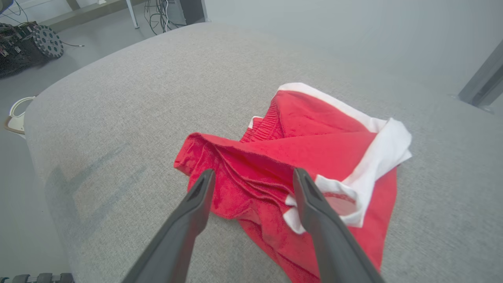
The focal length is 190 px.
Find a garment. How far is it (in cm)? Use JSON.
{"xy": [313, 135], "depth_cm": 17.3}
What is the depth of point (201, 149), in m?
0.149
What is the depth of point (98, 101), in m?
0.298
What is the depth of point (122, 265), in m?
0.163
